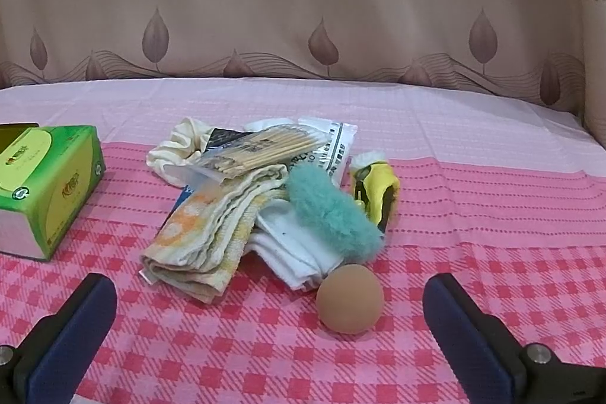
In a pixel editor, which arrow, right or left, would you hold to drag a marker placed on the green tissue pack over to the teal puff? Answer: right
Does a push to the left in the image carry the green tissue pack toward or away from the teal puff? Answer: away from
